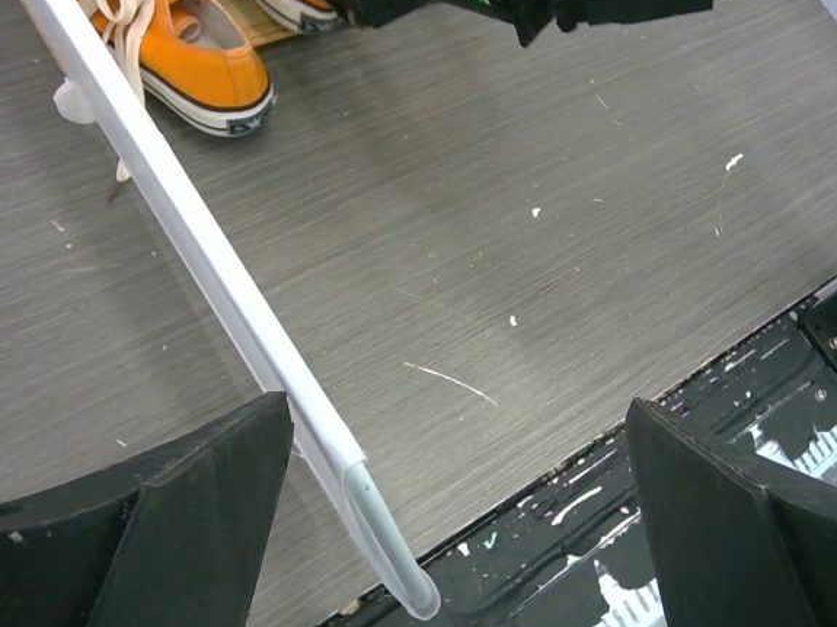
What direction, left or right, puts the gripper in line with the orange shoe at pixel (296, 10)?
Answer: left
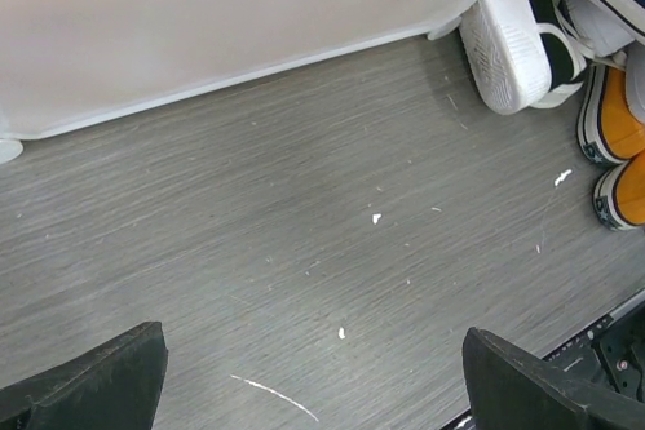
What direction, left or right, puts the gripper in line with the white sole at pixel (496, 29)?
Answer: right
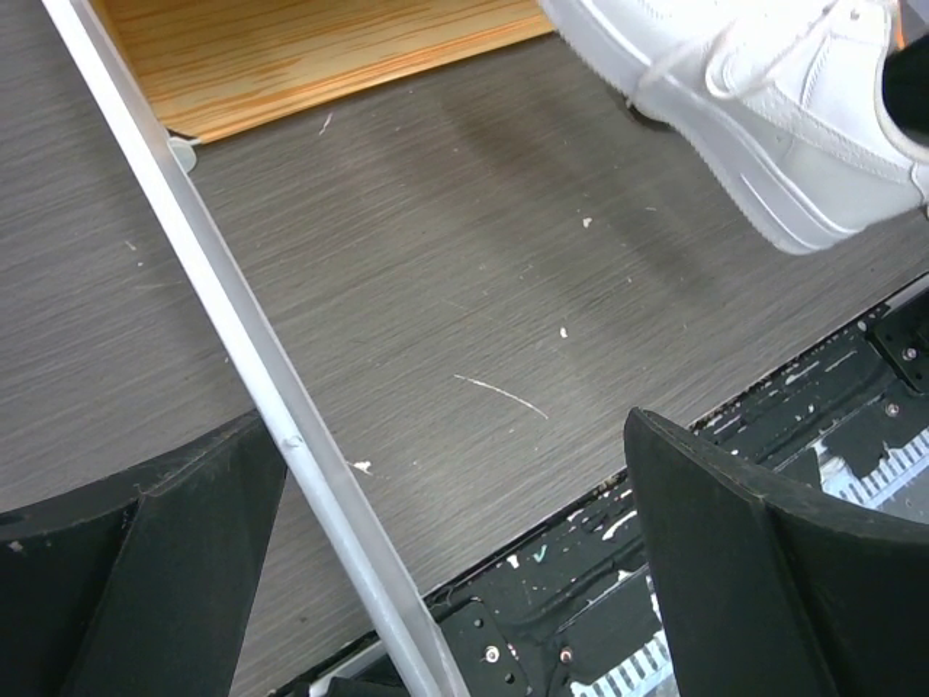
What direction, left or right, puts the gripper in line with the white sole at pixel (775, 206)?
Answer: right
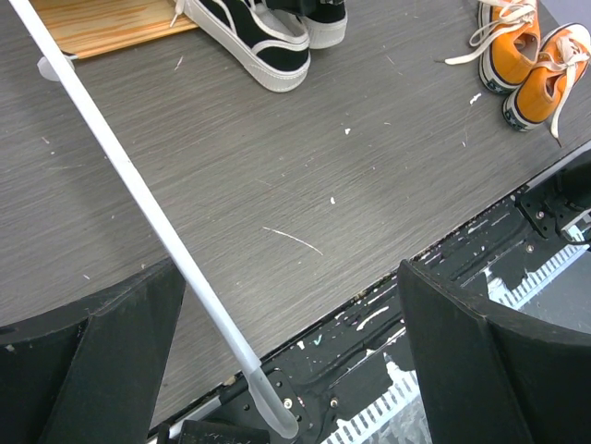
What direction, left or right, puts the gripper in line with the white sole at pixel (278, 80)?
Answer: left
